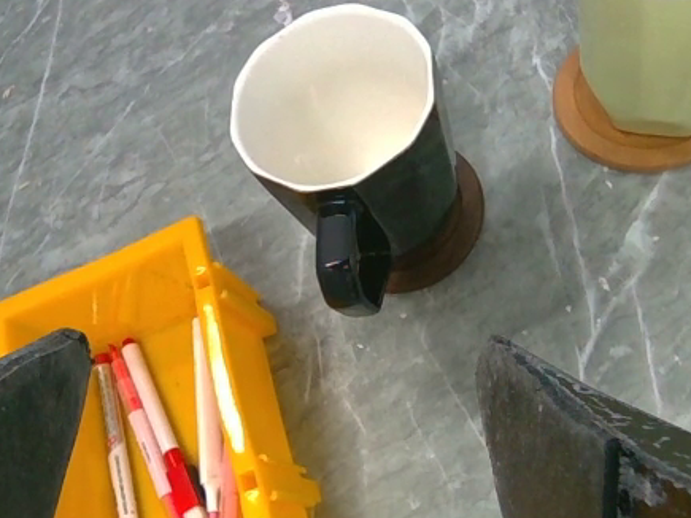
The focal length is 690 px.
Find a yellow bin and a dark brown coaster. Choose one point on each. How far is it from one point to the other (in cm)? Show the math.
Yellow bin: pixel (137, 294), depth ≈ 34.7 cm
Dark brown coaster: pixel (428, 266), depth ≈ 34.6 cm
Difference across the image ≈ 14.7 cm
Depth difference = 34.7 - 34.6 = 0.1 cm
Distance = √(difference across the image² + depth difference²) = √(14.7² + 0.1²) = 14.7 cm
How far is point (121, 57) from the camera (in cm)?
48.8
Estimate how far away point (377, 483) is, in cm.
32.1
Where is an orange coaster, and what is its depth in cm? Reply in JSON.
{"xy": [647, 154], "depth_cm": 32.8}
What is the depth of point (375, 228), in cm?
28.0
